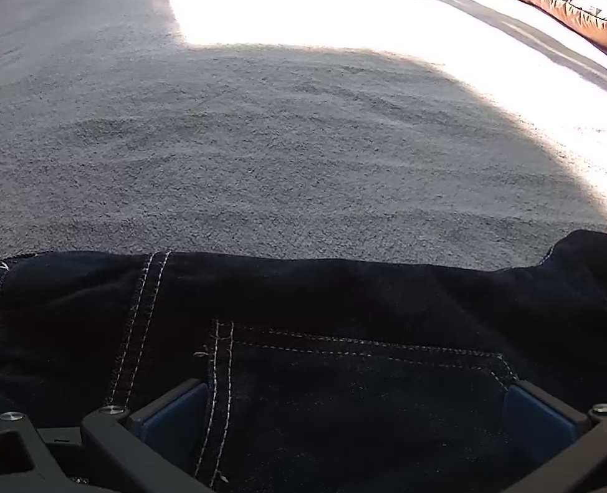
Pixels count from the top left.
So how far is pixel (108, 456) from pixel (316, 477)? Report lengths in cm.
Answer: 8.0 cm or so.
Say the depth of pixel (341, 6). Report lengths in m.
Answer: That's 0.649 m.
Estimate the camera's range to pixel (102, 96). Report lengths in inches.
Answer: About 14.4 in from the camera.
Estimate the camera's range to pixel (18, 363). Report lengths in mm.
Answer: The depth is 140 mm.
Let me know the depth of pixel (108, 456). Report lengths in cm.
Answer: Approximately 7.4 cm.
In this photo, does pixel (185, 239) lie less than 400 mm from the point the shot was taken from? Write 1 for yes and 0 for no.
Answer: 1
